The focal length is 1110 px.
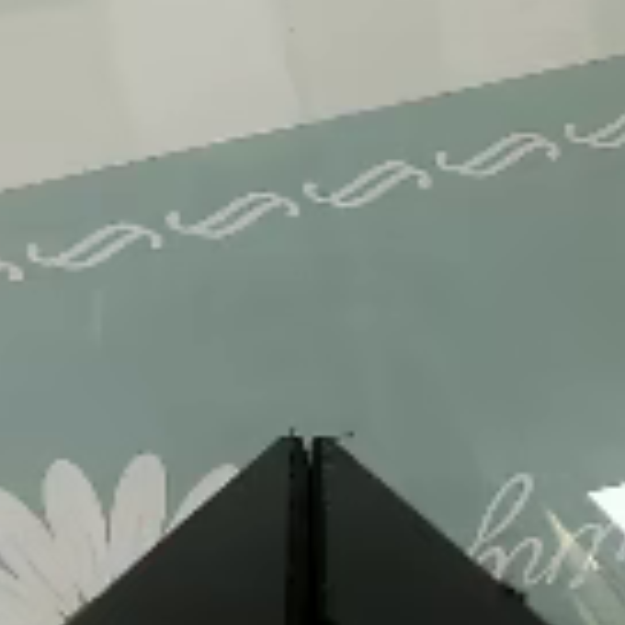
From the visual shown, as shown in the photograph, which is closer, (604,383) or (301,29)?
(301,29)

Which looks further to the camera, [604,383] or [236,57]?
[604,383]

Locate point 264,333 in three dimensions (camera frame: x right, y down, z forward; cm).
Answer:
(-1.3, 0.5, 29.1)

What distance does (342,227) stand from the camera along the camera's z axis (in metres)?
0.29

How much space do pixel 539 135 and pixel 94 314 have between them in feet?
0.41

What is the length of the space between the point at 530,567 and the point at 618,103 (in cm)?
13.7

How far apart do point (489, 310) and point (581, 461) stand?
5.7 centimetres

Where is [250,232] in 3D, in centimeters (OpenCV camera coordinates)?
(-1.6, -2.1, 28.3)

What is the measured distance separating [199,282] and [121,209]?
0.03 meters

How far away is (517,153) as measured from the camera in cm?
29.0

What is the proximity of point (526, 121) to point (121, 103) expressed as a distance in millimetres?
104

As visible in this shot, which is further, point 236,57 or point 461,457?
point 461,457

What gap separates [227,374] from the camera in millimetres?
293

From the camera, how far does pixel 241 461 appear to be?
30.0 cm

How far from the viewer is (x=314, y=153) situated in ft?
0.92

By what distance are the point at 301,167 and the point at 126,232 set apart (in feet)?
0.15

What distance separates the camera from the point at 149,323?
0.933 ft

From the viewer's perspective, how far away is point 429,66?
279mm

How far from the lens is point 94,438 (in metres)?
0.29

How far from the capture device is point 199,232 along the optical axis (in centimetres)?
28.0

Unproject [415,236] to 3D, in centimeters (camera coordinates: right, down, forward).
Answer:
(2.7, -2.0, 29.2)
